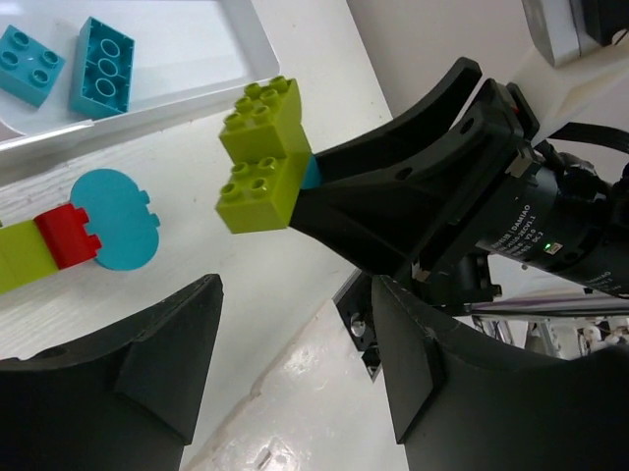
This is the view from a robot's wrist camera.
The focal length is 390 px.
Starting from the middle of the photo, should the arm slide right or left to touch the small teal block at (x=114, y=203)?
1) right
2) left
2)
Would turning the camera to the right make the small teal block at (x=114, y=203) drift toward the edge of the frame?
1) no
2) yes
2)
